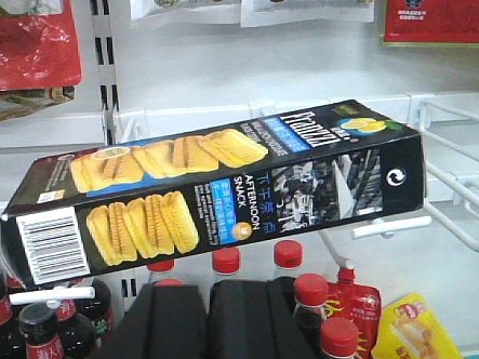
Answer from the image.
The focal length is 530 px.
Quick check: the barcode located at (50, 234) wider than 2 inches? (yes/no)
No

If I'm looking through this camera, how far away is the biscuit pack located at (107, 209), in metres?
Estimated at 0.241 metres.

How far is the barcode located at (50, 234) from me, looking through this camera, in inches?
Looks like 9.5 inches.

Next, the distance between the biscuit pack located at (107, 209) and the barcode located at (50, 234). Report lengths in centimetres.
approx 2.8 centimetres

